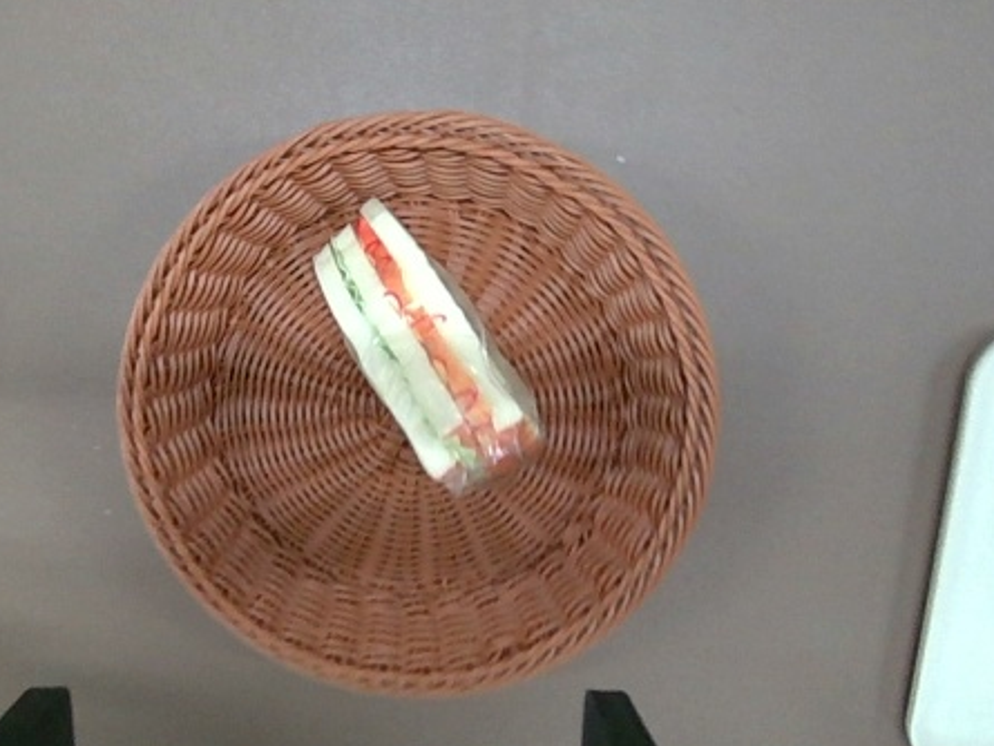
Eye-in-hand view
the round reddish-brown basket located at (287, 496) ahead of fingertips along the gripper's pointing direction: 31.5 centimetres.
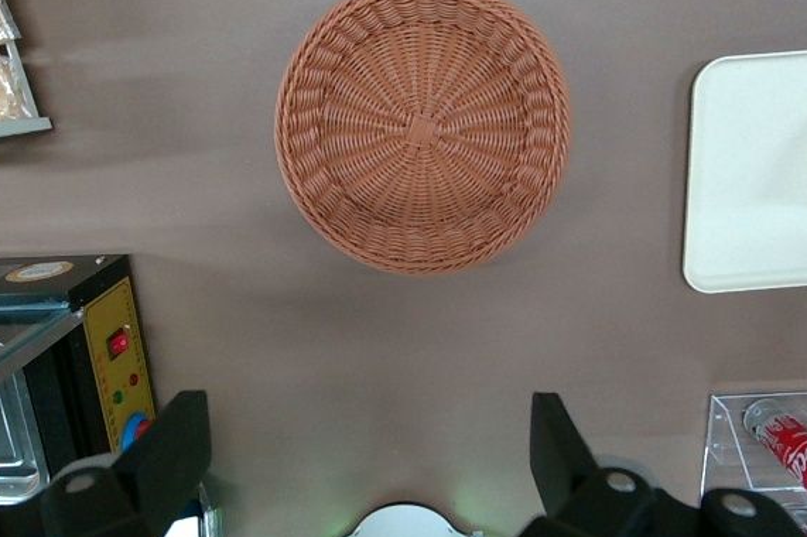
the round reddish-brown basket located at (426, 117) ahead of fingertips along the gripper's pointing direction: 43.7 centimetres.
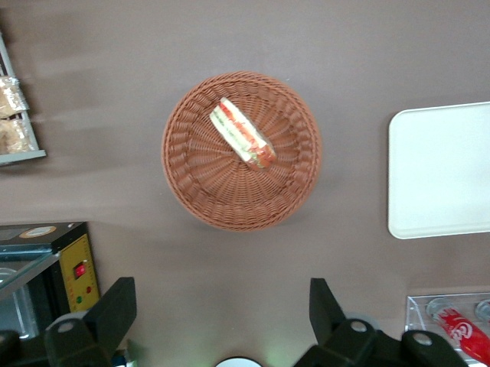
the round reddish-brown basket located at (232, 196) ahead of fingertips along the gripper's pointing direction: 44.2 centimetres.
